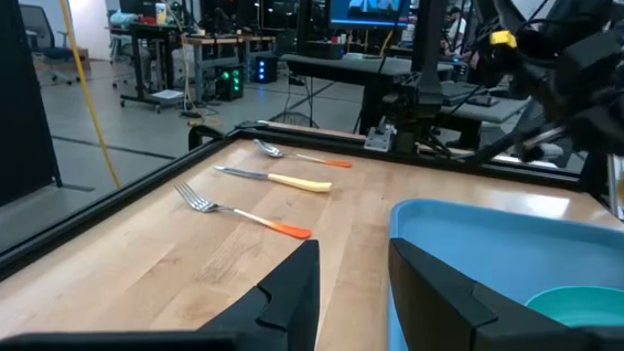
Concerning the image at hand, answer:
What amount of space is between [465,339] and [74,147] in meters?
4.124

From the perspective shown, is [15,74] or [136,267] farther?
[15,74]

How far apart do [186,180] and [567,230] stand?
58.5 centimetres

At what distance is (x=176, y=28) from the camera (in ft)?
12.862

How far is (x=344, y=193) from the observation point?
59.1 centimetres

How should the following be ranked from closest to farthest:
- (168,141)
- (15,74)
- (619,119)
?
(619,119) < (15,74) < (168,141)

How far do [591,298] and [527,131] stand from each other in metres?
0.191

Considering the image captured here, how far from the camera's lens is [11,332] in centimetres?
28.7

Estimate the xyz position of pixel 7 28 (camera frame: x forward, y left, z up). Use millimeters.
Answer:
(2359, 1973, 951)

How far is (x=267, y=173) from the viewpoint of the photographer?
648 mm

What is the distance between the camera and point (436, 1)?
0.640 metres

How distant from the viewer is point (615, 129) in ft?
1.224

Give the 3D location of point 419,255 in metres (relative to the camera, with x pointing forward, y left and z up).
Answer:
(0.090, -0.028, -0.021)

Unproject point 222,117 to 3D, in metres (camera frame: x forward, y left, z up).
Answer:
(3.661, 0.912, 0.584)

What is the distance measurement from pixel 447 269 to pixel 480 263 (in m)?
0.402

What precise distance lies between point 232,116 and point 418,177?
318.0 centimetres

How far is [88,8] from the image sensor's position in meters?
4.339

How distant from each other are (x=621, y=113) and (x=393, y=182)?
13.51 inches

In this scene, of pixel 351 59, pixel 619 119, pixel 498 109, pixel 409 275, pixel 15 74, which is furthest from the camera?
pixel 15 74

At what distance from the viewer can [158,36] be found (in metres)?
3.981

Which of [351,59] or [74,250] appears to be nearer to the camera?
[74,250]

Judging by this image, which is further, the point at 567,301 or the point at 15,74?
the point at 15,74

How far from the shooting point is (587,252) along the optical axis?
0.470 m
